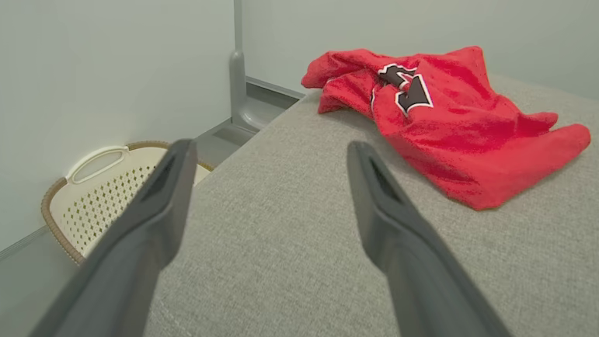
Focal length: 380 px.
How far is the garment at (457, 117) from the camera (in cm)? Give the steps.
True size ~ 19.5 cm
Endpoints: (354, 50), (546, 175)
Size in pixels = sqrt((546 - 354)**2 + (175 - 50)**2) = 229 px
Distance from the camera = focal length * true size / size in pixels = 380 * 19.5 / 229 = 32.4 cm
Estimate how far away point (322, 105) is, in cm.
40.6
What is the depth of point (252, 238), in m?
0.273
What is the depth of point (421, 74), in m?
0.344
